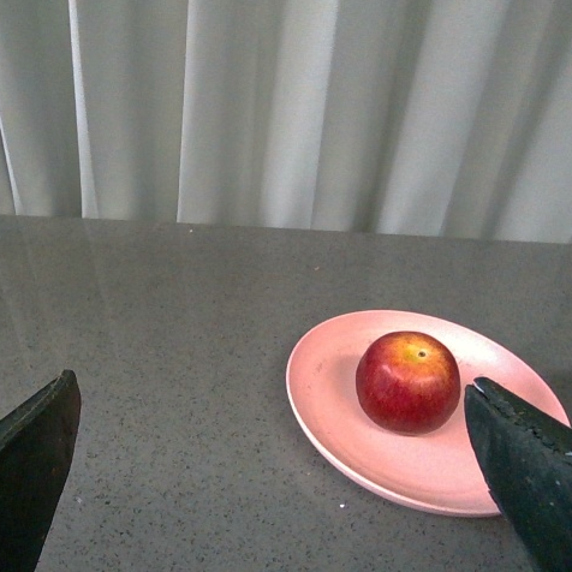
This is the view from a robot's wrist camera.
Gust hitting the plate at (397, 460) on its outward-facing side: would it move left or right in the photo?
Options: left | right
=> left
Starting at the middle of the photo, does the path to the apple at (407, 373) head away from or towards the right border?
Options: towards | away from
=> towards
